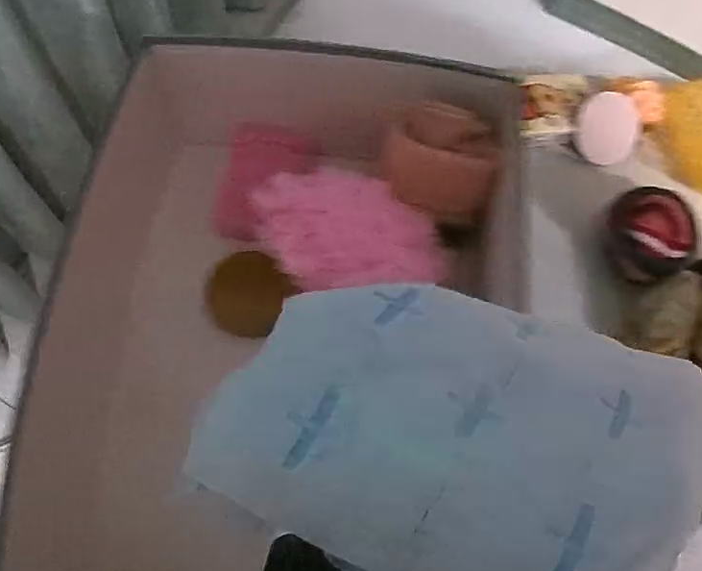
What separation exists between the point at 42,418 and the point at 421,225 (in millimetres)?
201

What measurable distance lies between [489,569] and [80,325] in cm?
25.0

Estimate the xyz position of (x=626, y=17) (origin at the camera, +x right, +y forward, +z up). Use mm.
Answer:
(220, 412, 222)

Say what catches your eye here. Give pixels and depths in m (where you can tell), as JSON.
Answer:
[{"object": "grey box", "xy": [497, 212]}, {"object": "pink fluffy ball", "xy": [345, 233], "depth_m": 0.281}, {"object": "light blue cloth", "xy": [451, 444], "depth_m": 0.079}]

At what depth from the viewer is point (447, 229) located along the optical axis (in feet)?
1.11

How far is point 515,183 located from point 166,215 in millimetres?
209

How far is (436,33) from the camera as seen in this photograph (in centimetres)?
43.4

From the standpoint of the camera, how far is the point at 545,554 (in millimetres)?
66

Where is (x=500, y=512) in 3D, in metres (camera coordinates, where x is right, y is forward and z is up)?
(0.019, 0.071, -0.029)

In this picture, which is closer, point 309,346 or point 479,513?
point 479,513

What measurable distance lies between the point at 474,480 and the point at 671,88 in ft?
1.28

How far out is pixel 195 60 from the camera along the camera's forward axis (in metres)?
0.30

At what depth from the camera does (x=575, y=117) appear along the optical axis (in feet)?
1.23

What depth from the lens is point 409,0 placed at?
449mm

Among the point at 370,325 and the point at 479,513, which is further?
the point at 370,325

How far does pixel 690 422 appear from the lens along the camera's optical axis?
0.08m

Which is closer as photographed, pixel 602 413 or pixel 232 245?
pixel 602 413

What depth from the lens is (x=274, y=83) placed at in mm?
317
